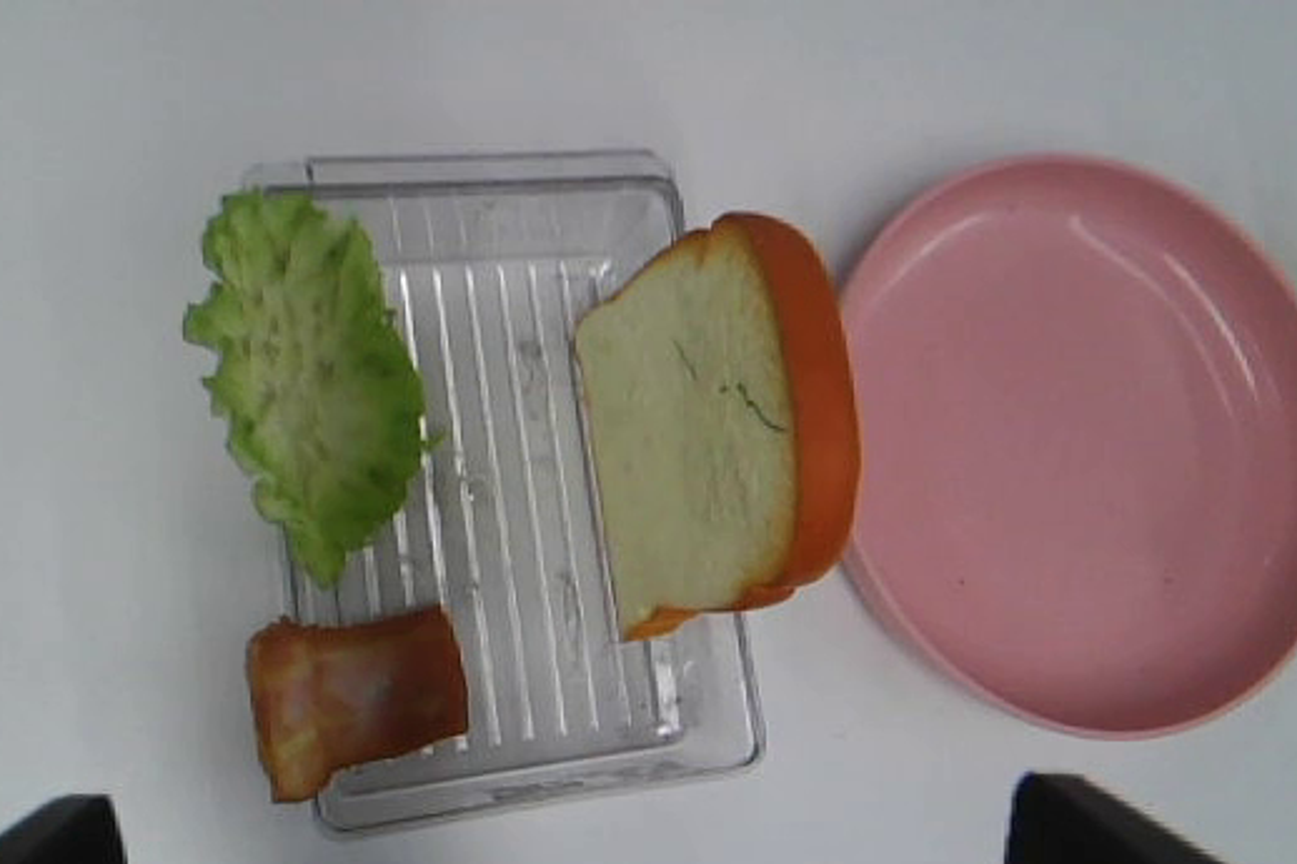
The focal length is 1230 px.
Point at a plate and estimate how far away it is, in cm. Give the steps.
Location: (1105, 507)
Opposite edges: (1093, 162), (1104, 736)
Span in pixels = sqrt((1104 - 1093)**2 + (736 - 162)**2) = 574 px
Physical span ~ 20.8 cm
Depth = focal length * physical span / span in pixels = 1230 * 20.8 / 574 = 44.6 cm
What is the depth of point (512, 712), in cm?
40.3
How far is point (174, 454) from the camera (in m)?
0.39
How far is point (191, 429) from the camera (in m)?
0.39
